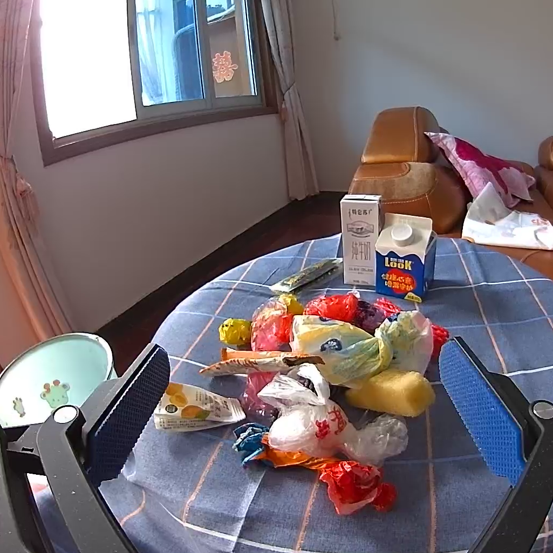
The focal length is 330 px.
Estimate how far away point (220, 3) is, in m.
1.83
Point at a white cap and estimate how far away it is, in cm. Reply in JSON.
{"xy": [402, 233], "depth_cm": 41.9}
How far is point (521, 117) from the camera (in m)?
1.98
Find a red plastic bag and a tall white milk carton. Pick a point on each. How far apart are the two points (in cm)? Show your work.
Red plastic bag: at (339, 308), depth ≈ 33.8 cm
Tall white milk carton: at (360, 211), depth ≈ 45.0 cm
Gap across the image ≈ 12.1 cm
Depth gap = 45.0 − 33.8 = 11.2 cm
Straight-line distance = √(gap across the image² + depth gap²) = √(12.1² + 11.2²) = 16.5 cm
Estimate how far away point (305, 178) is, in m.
2.69
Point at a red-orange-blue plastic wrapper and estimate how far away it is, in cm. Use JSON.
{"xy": [354, 486], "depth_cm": 17.1}
